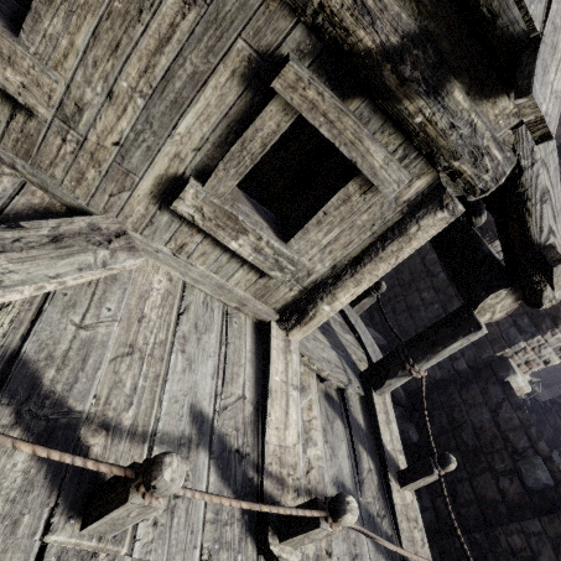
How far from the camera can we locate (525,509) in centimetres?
789

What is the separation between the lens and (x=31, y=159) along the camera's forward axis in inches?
114

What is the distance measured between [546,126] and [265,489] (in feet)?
10.3

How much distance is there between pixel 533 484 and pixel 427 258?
7.25 metres

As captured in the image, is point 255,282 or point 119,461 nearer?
point 119,461

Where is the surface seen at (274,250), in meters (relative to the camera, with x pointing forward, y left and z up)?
(3.61, 0.07, 0.26)

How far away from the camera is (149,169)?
3068mm

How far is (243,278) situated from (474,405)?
8127 mm

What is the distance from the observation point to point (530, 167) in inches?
136

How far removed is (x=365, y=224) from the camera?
3.65 m

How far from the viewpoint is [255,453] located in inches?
132

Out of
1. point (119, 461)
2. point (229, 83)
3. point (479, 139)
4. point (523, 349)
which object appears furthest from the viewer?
point (523, 349)

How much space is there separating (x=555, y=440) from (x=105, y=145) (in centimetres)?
1453

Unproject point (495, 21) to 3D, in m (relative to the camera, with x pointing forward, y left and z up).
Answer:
(2.50, -1.24, 1.51)

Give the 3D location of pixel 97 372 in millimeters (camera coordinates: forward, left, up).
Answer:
(2540, 1238, -619)

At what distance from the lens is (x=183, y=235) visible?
3.52 meters

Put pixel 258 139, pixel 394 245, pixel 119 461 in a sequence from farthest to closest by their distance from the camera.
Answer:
pixel 394 245, pixel 258 139, pixel 119 461

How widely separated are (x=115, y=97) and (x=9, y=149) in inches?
36.6

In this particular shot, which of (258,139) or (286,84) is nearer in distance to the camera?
(286,84)

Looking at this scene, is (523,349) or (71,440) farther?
(523,349)

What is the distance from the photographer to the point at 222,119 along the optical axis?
291 centimetres

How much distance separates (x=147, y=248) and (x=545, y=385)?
25199mm

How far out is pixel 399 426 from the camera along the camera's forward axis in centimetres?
998
